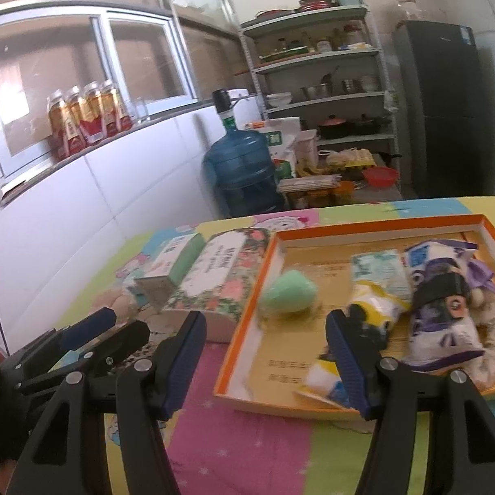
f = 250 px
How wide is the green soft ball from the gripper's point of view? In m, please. approx. 0.05 meters
